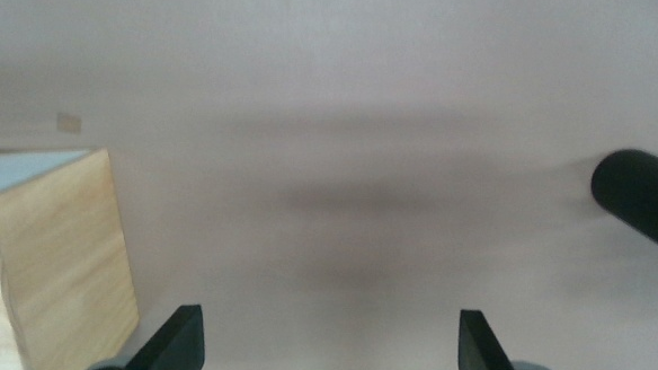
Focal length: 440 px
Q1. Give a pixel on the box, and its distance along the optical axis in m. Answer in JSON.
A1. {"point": [61, 269], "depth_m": 0.455}

